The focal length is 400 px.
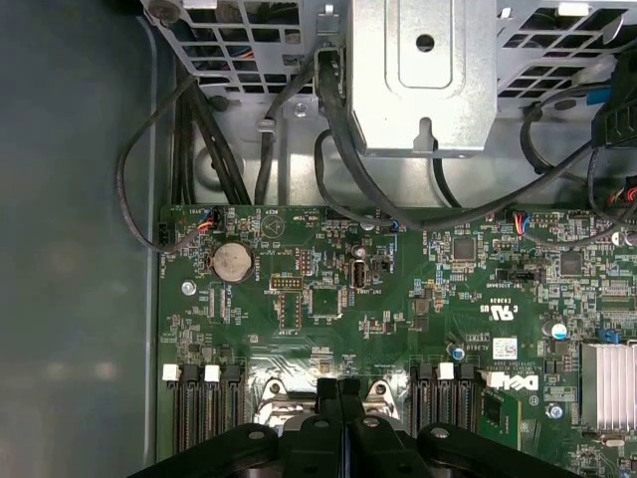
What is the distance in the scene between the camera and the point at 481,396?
0.199m

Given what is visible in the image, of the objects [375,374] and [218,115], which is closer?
[375,374]

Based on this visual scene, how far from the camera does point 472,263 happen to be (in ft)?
0.690

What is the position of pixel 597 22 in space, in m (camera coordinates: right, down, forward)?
(0.106, -0.083, 0.147)

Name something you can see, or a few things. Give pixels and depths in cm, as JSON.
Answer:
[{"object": "metal drive cage", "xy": [423, 70], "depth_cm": 13.0}]

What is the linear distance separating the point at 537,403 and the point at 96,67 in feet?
0.853

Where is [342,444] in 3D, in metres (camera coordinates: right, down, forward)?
(0.008, 0.057, 0.112)

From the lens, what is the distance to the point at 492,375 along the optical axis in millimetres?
188

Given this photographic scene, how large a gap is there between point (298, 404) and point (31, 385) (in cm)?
12.0

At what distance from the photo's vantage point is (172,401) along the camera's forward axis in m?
0.205

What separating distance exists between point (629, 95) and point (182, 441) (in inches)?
10.06

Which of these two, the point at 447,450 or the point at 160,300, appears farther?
the point at 160,300

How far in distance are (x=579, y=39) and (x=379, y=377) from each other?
6.99 inches

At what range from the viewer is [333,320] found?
0.686 feet

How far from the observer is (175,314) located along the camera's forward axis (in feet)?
0.685

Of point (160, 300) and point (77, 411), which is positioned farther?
point (160, 300)

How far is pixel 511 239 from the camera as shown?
8.30 inches

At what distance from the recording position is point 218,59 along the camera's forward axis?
17.9 cm
